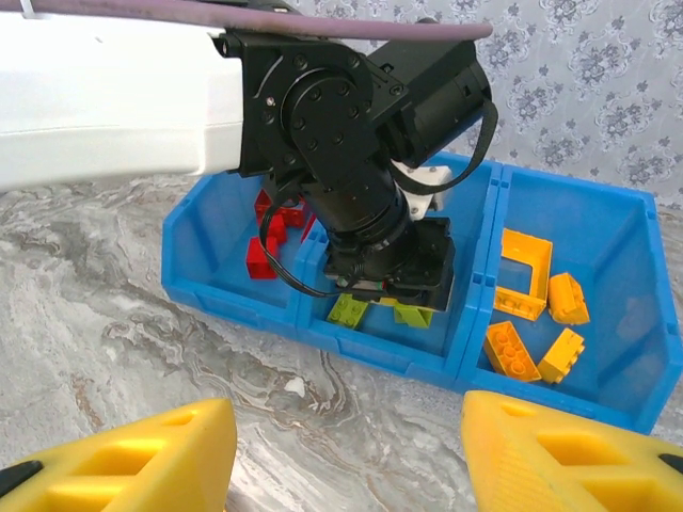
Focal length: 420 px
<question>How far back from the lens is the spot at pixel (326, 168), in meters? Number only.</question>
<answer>0.200</answer>
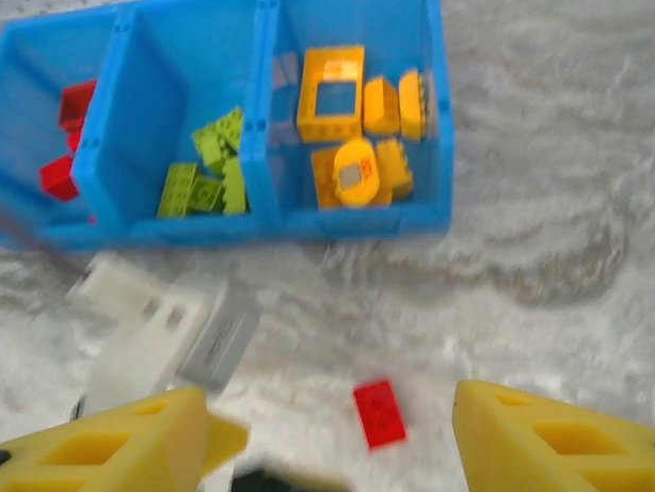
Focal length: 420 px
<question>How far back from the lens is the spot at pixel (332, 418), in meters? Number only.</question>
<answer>0.350</answer>
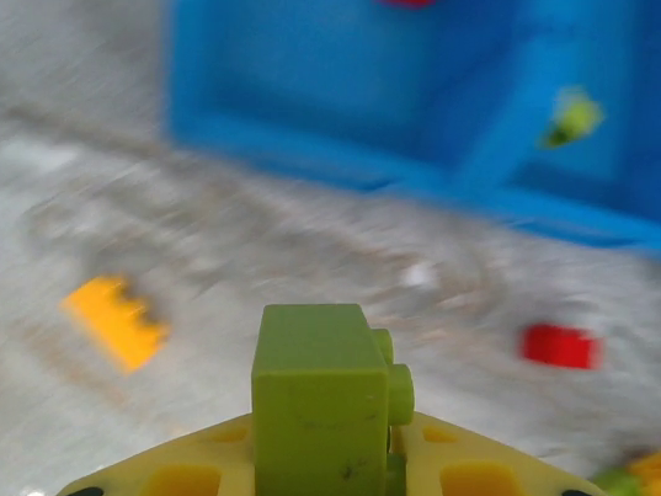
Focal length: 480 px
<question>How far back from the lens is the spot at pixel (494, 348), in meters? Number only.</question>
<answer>0.311</answer>
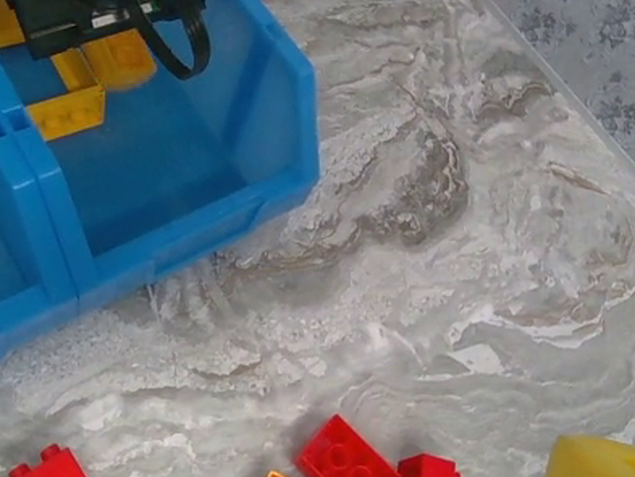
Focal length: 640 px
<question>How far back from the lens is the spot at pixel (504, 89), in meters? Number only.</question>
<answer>0.538</answer>
